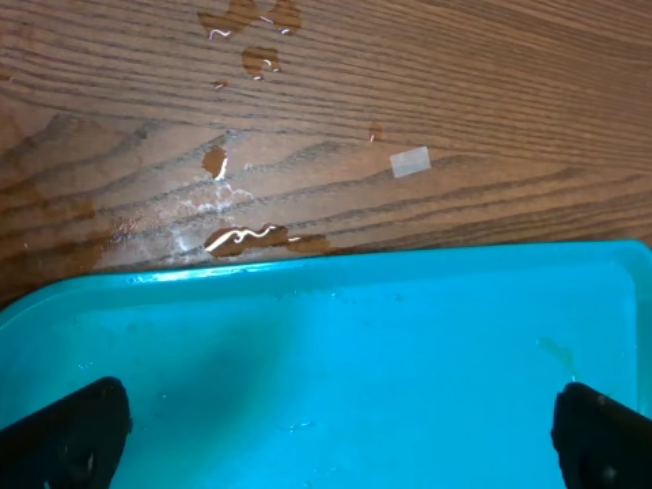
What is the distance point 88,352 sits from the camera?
17.3cm

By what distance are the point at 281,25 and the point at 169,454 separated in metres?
0.20

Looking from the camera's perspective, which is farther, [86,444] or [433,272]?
[433,272]

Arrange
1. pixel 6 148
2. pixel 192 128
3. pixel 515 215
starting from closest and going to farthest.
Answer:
1. pixel 6 148
2. pixel 192 128
3. pixel 515 215

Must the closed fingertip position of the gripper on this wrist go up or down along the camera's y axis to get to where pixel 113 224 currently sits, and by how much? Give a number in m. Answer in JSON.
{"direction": "up", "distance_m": 0.042}

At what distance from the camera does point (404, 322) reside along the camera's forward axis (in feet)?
0.77

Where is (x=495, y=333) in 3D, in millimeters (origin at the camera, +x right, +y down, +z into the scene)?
(101, 53, 259)

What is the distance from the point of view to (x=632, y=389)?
31.3 centimetres

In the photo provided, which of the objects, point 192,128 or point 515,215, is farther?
point 515,215

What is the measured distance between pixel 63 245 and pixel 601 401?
0.592 feet

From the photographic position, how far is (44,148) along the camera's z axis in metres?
0.17

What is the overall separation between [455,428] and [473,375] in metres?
0.03

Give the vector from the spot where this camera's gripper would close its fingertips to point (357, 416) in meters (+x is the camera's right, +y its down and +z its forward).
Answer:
(0.014, 0.053, 0.126)

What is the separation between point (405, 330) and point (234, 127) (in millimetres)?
133

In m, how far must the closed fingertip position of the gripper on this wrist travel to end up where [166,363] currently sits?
0.11

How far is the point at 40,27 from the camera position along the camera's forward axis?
168mm

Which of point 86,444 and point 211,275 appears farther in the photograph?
point 211,275

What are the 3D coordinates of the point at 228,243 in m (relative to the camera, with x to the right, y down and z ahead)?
(-0.043, 0.000, 0.198)

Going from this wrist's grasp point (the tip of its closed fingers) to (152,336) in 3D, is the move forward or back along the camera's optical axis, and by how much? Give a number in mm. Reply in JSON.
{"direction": "forward", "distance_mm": 87}

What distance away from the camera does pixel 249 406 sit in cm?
19.9

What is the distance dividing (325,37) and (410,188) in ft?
0.29

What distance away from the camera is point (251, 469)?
0.655 feet

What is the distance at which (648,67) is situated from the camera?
0.33 m

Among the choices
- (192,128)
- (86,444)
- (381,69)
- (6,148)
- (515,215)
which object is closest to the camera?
(86,444)

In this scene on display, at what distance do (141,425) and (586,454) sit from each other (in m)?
0.16

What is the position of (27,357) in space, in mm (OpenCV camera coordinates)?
(-109, 42, 164)

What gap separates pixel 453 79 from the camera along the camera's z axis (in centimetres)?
24.9
